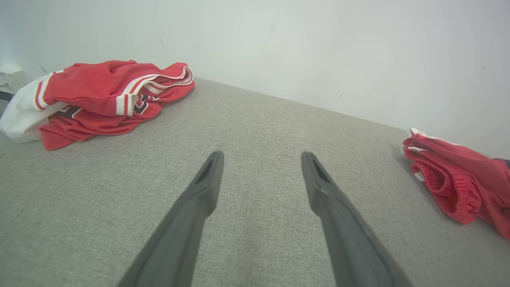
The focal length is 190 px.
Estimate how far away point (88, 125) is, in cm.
20.7
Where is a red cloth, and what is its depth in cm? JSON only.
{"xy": [116, 92], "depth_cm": 21.9}
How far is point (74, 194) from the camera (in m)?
0.170
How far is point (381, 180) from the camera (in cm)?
26.3
